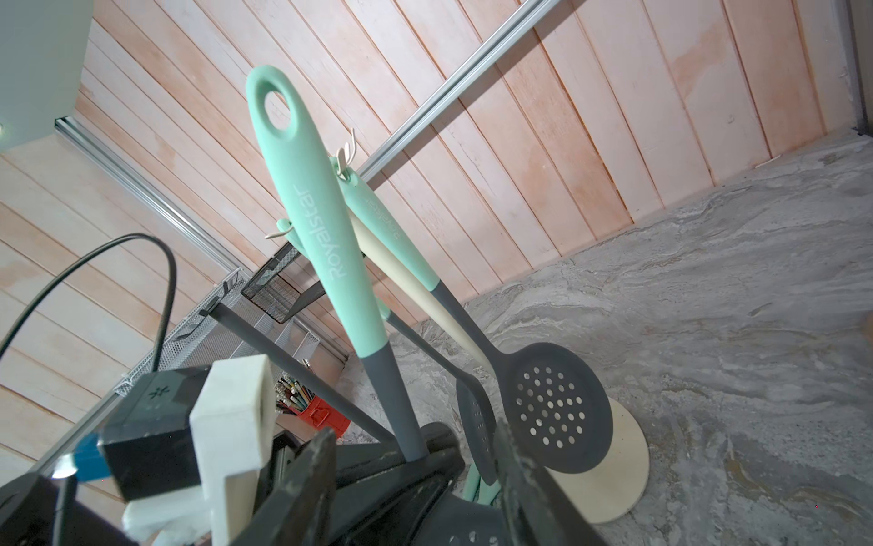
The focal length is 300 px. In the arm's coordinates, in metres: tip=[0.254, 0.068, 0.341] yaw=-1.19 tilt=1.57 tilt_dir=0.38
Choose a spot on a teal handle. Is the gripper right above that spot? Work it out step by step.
Teal handle: pixel (350, 285)
Going straight down, the gripper lands: below the picture
Offset right in the picture ≈ -0.002 m
Offset up in the picture ≈ 0.043 m
Picture right, in the arm's axes = (cos(yaw), sin(yaw)) = (cos(-1.19), sin(-1.19)) = (0.372, -0.928)
Picture up, in the arm's axes = (-sin(yaw), cos(yaw)) = (0.928, 0.372)
Move = offset right × picture right + offset up × picture up = -0.002 × (0.372, -0.928) + 0.043 × (0.928, 0.372) = (0.039, 0.018) m
New position = tip + move = (0.254, 0.068) + (0.039, 0.018) = (0.293, 0.086) m
Distance to move = √(0.039² + 0.018²) = 0.043 m
Lined up (within 0.02 m)? 0.043 ≥ 0.02, so no
